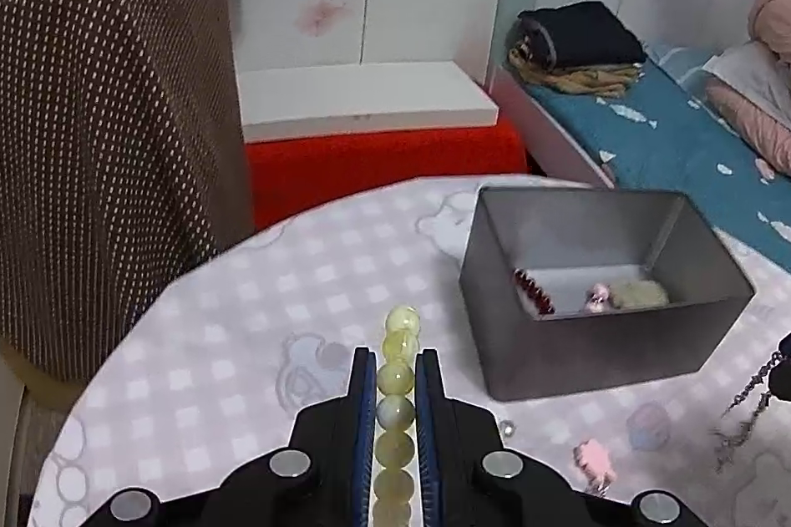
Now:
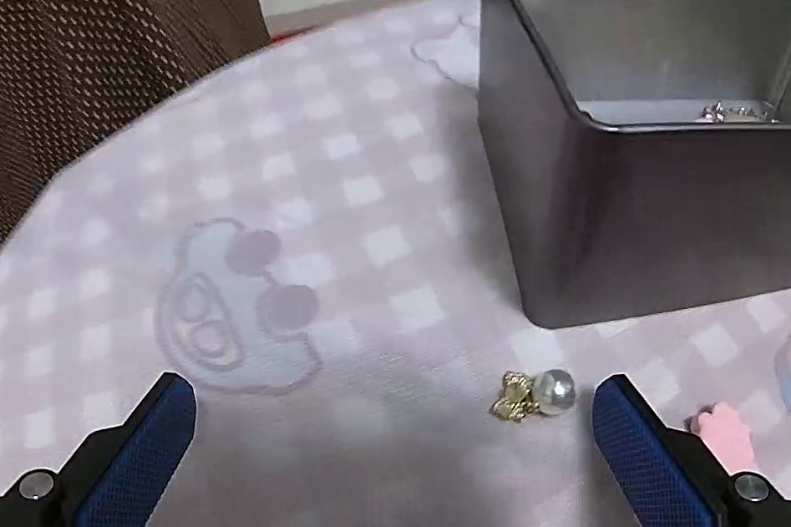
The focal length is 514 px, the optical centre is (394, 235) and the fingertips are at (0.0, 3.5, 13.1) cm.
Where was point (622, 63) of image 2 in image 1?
[552, 249]
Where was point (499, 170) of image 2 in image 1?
[474, 318]
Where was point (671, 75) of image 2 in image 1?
[583, 254]
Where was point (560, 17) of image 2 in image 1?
[515, 228]
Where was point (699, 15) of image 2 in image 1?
[607, 217]
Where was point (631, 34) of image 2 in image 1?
[562, 231]
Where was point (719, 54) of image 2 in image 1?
[618, 235]
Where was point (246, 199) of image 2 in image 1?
[322, 322]
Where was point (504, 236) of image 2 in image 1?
[476, 353]
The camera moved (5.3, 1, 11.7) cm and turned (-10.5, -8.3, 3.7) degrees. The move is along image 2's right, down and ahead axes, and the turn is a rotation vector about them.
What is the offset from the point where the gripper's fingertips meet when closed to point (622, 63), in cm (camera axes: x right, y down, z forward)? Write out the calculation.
Match in image 1: (552, 249)
Lens distortion: too large to triangulate
Estimated depth ≈ 17.0 cm
Right of the camera ≈ 8.5 cm
Down from the camera ≈ -6.4 cm
Offset = (right, down, depth) − fingertips = (8.5, -6.4, 17.0) − (0.0, 3.5, 13.1) = (8.5, -9.9, 3.9) cm
Would the fingertips close on that exact spot? no
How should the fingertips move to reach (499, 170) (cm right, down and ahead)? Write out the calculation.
Match in image 1: (474, 318)
Lens distortion: small
Corrected for the turn = (474, 318) rotated by (10.5, 8.3, -3.7) degrees = (554, 216)
Disparity in x = 554 − 499 = 55 px
Pixels from centre = 554 − 394 = 160 px
Depth = (focal length × move right − pixels from centre × move ahead) / disparity = (514 × 5.3 − 160 × 11.7) / 55 = (2724.2 − 1872) / 55 = 852.2 / 55 = 15.5 cm
Right of the camera = (x − centre x) × depth / focal length = (499 − 394) × 15.5 / 514 = 3.2 cm
Down from the camera = (y − centre y) × depth / focal length = (170 − 235) × 15.5 / 514 = -2.0 cm
Offset = (right, down, depth) − fingertips = (3.2, -2.0, 15.5) − (0.0, 3.5, 13.1) = (3.2, -5.5, 2.4) cm
Would the fingertips close on that exact spot? no
